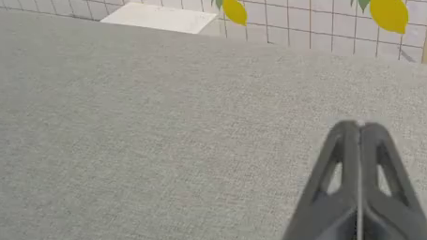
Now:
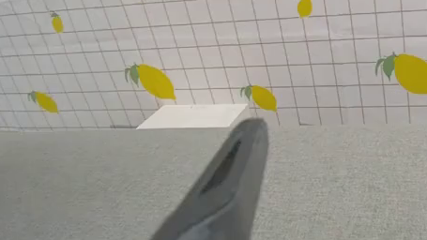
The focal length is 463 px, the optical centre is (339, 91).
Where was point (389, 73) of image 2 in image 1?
[364, 6]
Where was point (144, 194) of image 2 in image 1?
[119, 88]
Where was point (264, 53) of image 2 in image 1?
out of view
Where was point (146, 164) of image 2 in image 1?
[121, 59]
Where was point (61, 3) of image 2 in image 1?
out of view
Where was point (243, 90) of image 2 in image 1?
out of view
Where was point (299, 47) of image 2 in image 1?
out of view
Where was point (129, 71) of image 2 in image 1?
out of view
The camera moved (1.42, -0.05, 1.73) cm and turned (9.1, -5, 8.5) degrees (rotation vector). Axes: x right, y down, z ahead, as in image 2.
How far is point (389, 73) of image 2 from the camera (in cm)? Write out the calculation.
In image 1: (364, 6)
Lens distortion: small
With the camera's turn undone = (364, 6) rotated by (-9.1, 5, -8.5) degrees = (397, 74)
Parallax in x = 397 - 389 = 8 px, too small to triangulate
Depth ≈ 87.9 cm
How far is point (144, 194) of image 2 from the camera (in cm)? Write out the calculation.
In image 1: (119, 88)
Lens distortion: small
With the camera's turn undone = (119, 88) rotated by (-9.1, 5, -8.5) degrees = (171, 190)
Parallax in x = 171 - 144 = 27 px
Pixels from centre = 171 - 339 = -168 px
Depth = (focal length · move right - pixels from centre · move ahead) / parallax = (463 · 1.42 - (-168) · 1.73) / 27 = (657.46 - (-290.64)) / 27 = 948.1 / 27 = 35.1 cm
